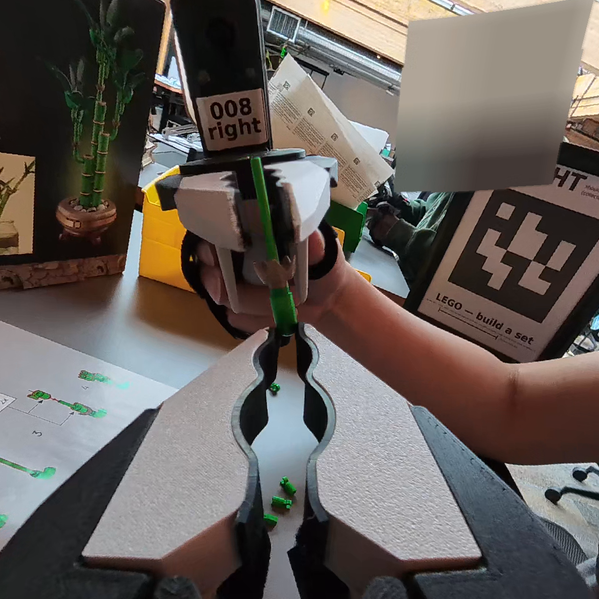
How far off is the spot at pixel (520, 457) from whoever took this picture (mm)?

About 372mm.

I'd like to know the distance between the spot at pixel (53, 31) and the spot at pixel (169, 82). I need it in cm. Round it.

About 396cm, straight-line.

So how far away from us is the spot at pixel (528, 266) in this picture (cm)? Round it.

Maybe 62cm.

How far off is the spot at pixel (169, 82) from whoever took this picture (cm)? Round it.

About 384cm from the camera.

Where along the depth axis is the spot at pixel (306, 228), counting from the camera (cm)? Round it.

The spot at pixel (306, 228) sits about 14cm away.

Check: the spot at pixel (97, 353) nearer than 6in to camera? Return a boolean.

false

